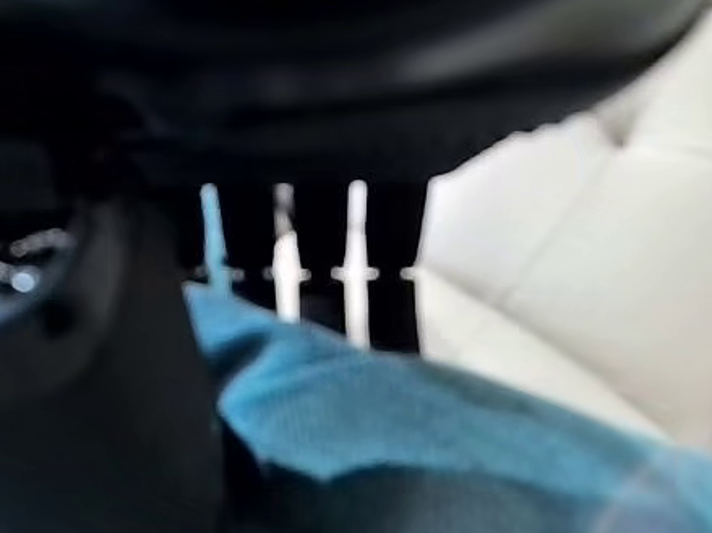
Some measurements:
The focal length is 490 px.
nearer the camera? the surface at (312,405) or the surface at (223,70) Answer: The surface at (223,70)
how far is it the surface at (94,504) to the surface at (532,480) Answer: Approx. 7.7 centimetres
Please tell me the depth of the surface at (159,381) as seen from the camera. Answer: Approx. 6.3 centimetres
The surface at (532,480) or the surface at (94,504), farther from camera? Answer: The surface at (532,480)
